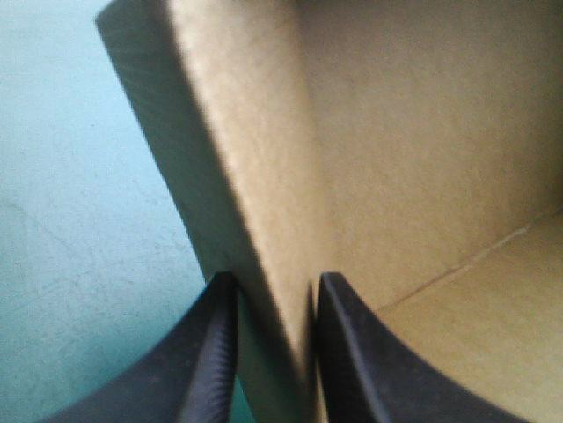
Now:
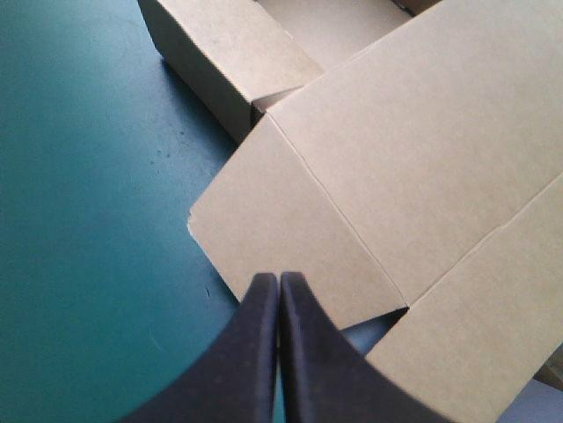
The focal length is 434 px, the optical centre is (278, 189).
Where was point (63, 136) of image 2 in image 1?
out of view
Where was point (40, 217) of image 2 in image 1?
out of view
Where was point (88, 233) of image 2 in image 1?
out of view
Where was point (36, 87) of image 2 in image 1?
out of view
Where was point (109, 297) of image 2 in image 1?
out of view
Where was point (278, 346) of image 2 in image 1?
on the gripper
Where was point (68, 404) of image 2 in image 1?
out of view
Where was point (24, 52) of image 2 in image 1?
out of view
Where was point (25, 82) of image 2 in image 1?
out of view
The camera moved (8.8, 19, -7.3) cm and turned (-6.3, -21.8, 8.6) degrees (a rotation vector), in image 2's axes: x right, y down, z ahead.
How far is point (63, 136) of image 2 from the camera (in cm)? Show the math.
Same point in image 1: out of view, so can't triangulate
Depth by eye ≈ 42.6 cm
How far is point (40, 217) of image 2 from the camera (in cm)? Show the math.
Same point in image 1: out of view, so can't triangulate
Depth by eye ≈ 39.0 cm
